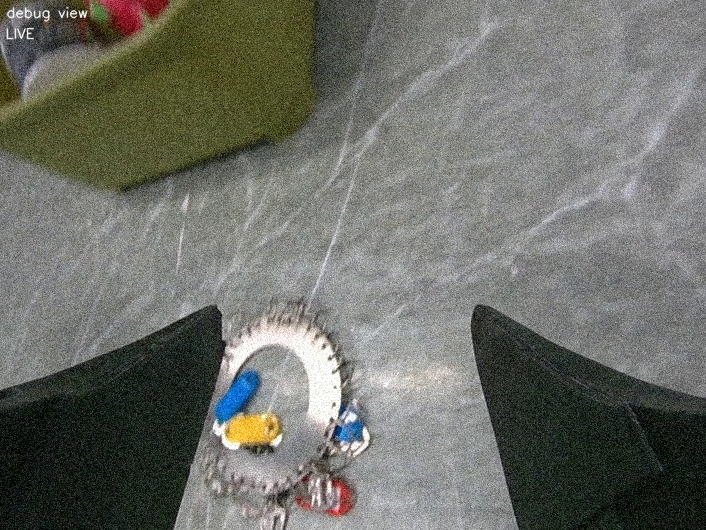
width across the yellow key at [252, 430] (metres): 0.03
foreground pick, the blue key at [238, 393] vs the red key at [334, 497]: red key
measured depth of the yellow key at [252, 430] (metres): 0.34
